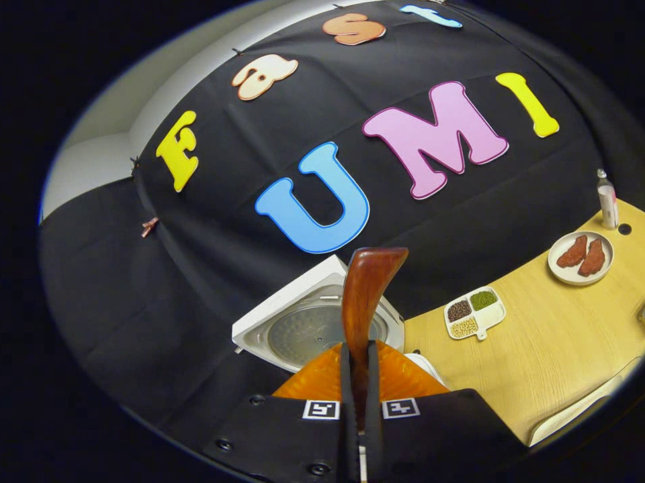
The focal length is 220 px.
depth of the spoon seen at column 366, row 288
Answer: Estimated at 104 mm.
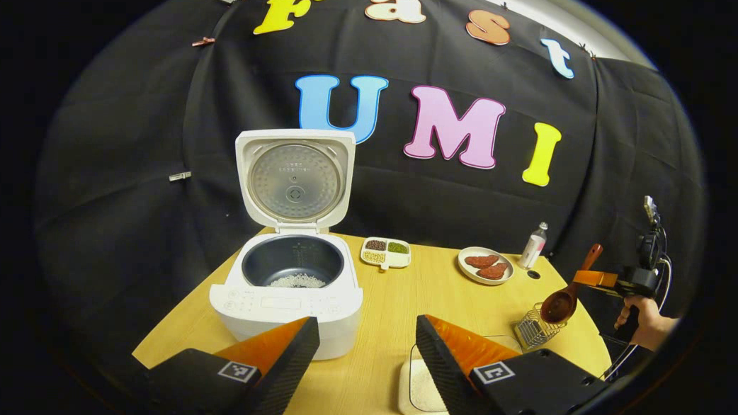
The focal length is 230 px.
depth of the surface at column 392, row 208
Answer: Estimated at 826 mm.
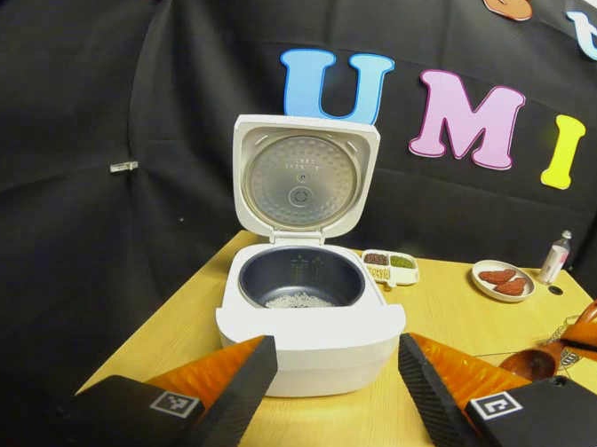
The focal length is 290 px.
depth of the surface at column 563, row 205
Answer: Estimated at 672 mm.
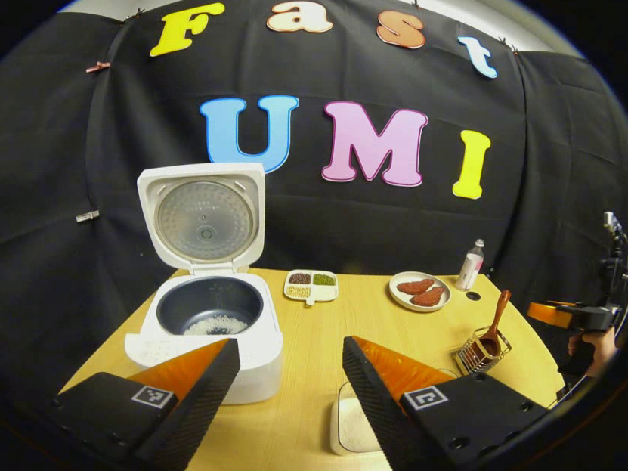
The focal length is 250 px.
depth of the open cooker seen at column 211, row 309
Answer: Estimated at 481 mm.
